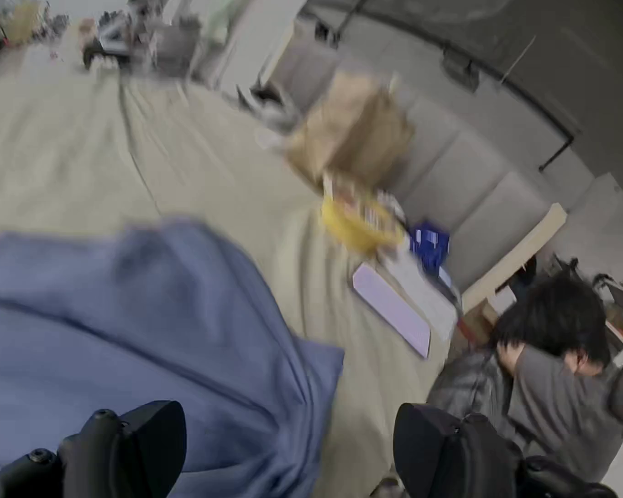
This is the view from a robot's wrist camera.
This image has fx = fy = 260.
The spot at pixel <304, 487> is at a depth of 0.13 metres.
From where the picture was taken, the spot at pixel <381, 437> is about 0.21 metres away.
From the camera's viewpoint, the farther of the spot at pixel <198, 171> and the spot at pixel <297, 433> is the spot at pixel <198, 171>.
The distance of the spot at pixel <304, 487> from the spot at pixel <325, 355> is about 0.12 metres.
Of the spot at pixel <325, 355> and the spot at pixel <158, 481>, nearest the camera position is the spot at pixel <158, 481>.
The vector from the spot at pixel <158, 481> to the spot at pixel <297, 433> has a length of 0.13 metres.
